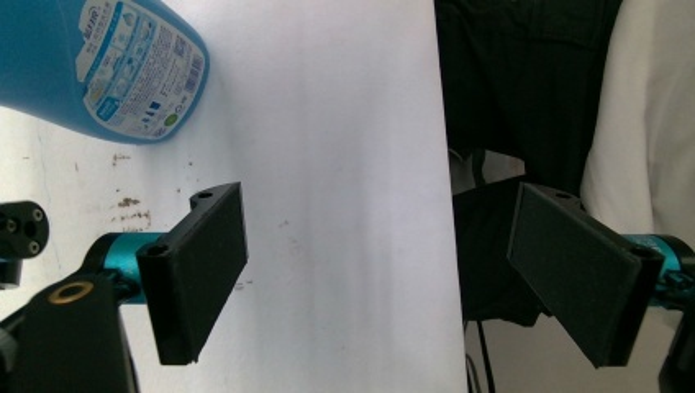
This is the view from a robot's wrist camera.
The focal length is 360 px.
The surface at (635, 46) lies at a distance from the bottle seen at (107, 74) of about 40.1 cm.
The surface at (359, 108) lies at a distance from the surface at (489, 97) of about 19.3 cm.
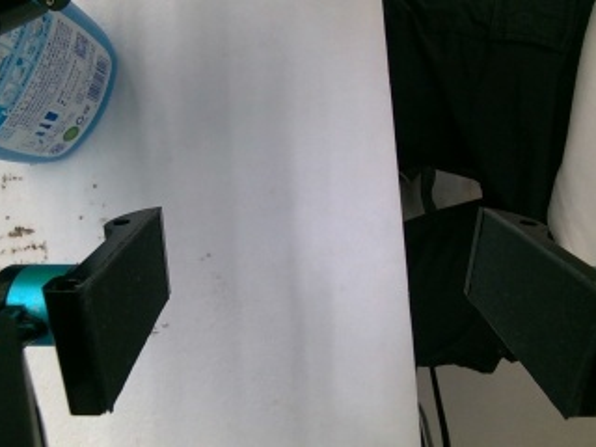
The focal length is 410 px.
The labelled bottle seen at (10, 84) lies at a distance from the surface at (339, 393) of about 24.2 cm.
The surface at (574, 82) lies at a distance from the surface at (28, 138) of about 39.2 cm.
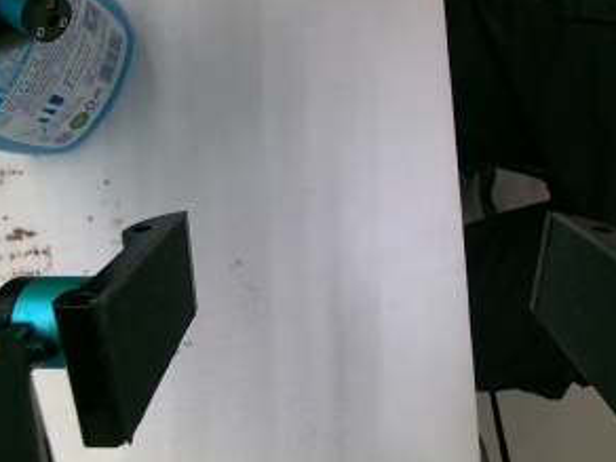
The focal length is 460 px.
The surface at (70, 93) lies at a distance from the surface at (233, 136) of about 7.7 cm.
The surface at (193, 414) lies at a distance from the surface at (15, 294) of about 20.0 cm.
